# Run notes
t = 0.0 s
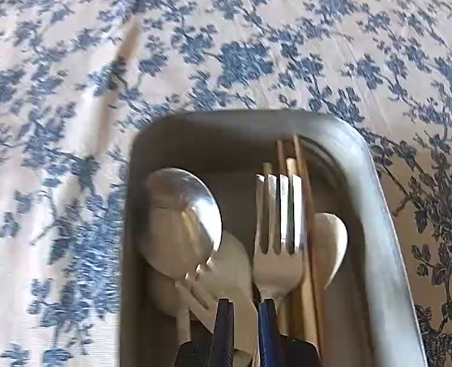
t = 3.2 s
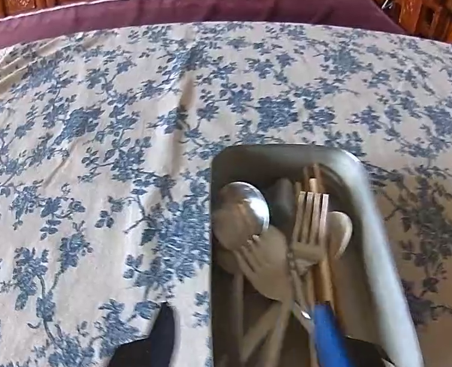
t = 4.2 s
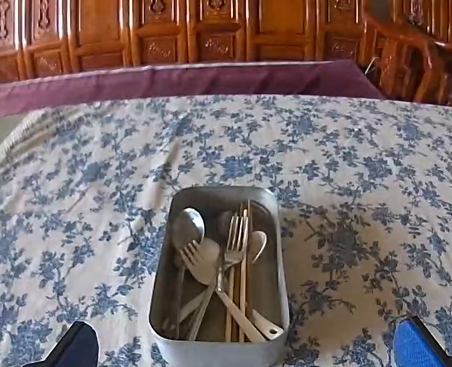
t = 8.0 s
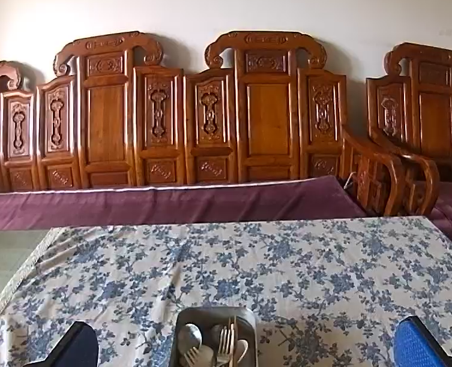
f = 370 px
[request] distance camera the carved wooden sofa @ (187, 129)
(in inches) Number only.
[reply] 61.3
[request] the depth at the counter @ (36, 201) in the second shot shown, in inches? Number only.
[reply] 12.8
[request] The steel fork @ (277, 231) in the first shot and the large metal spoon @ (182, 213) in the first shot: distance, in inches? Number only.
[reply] 2.0
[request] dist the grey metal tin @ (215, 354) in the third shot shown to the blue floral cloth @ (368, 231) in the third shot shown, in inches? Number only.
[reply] 10.5
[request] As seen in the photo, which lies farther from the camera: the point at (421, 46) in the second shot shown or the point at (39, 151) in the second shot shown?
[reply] point at (421, 46) in the second shot shown
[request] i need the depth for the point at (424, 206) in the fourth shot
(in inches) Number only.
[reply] 41.6
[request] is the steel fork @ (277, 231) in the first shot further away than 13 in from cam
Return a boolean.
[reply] false
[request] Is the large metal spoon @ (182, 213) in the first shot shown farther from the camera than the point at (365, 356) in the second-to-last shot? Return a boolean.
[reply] false
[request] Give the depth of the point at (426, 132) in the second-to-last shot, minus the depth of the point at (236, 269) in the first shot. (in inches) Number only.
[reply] 19.9
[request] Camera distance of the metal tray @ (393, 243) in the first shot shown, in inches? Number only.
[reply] 6.0
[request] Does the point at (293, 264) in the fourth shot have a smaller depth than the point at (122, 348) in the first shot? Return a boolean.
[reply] false
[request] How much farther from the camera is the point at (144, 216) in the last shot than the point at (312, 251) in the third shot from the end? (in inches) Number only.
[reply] 39.8
